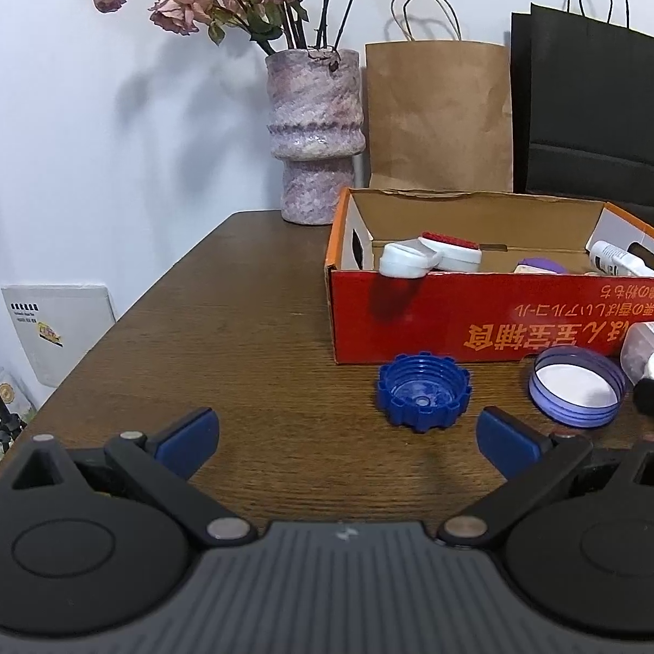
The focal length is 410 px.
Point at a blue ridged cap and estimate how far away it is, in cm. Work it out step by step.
Position in the image: (425, 392)
Edges: (378, 381), (468, 403)
Size in pixels = √((468 − 378)² + (403 − 381)²) = 93 px
Physical size ≈ 5.2 cm
Distance = focal length × physical size / size in pixels = 410 × 5.2 / 93 = 22.9 cm
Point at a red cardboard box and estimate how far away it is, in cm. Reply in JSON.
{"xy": [491, 314], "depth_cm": 24.6}
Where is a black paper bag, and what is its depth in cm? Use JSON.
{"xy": [593, 88], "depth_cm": 40.8}
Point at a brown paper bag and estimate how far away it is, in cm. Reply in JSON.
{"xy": [439, 98], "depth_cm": 48.8}
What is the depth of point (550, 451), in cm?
8.6
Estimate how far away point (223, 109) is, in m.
0.58
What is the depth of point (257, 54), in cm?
53.1
